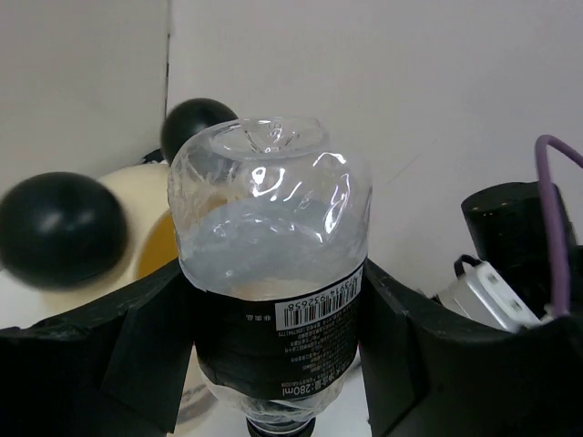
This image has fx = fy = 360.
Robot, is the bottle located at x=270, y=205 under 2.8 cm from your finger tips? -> no
